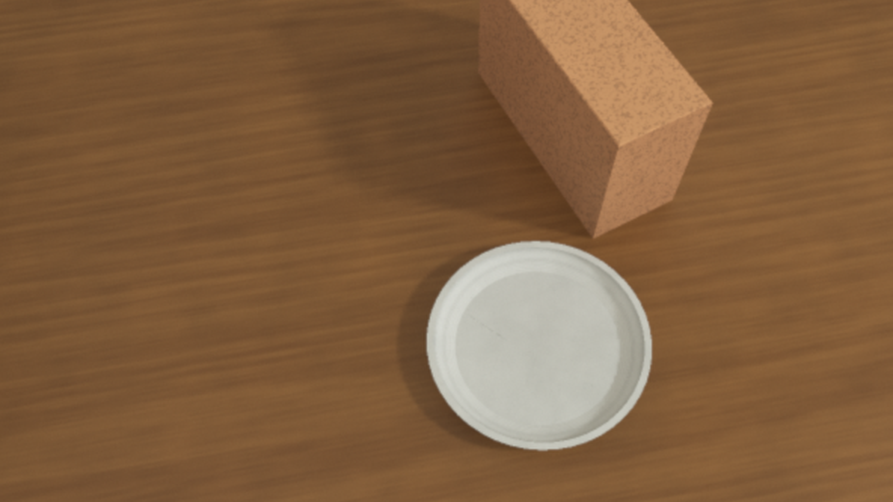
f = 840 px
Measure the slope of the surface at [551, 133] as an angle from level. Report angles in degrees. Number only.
90
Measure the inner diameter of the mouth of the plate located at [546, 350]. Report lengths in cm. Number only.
13.1
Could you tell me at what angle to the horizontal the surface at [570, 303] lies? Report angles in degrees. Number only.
0
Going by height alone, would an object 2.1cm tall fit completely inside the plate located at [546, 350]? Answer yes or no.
no
